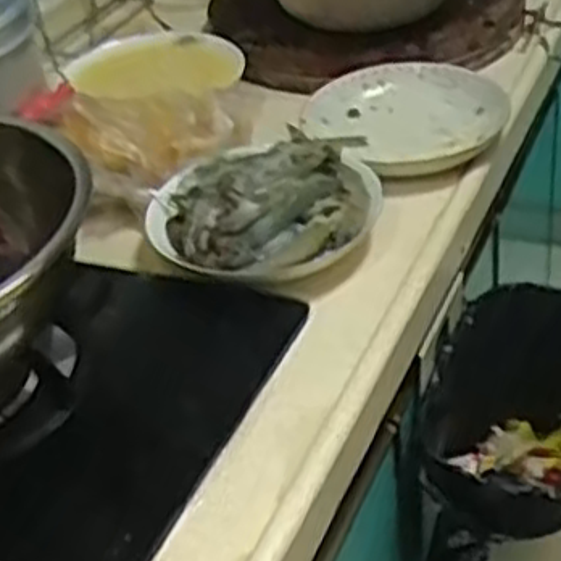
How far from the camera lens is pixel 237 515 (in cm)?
65.3

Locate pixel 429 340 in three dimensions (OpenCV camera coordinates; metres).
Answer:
(0.129, 0.052, 0.870)

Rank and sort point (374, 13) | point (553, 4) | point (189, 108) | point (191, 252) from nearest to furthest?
1. point (191, 252)
2. point (189, 108)
3. point (374, 13)
4. point (553, 4)

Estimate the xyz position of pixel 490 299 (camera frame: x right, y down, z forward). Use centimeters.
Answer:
(20.8, 1.8, 99.4)

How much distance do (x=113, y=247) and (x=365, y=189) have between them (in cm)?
23.0

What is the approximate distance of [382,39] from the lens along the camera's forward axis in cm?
111.7

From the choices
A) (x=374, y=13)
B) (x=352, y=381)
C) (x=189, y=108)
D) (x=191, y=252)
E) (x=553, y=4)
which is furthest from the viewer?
(x=553, y=4)

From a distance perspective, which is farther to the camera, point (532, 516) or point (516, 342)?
point (516, 342)

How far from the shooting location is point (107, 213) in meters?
0.936

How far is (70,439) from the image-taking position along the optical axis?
841 mm

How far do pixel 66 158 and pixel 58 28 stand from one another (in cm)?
65.2

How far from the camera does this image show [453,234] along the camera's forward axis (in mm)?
904

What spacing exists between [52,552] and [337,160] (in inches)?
16.01

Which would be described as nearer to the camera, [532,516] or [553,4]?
[532,516]

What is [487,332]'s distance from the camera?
1.017 m

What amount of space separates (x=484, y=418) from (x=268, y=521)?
0.478 metres

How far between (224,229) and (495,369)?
0.364 m

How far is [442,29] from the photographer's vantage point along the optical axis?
3.585 ft

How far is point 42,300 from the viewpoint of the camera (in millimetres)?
741

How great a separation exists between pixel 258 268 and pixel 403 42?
426 millimetres

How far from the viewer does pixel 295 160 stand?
2.940ft

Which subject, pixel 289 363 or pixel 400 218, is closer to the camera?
pixel 289 363

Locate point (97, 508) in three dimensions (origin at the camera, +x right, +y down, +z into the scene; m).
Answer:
(-0.149, 0.187, 0.844)
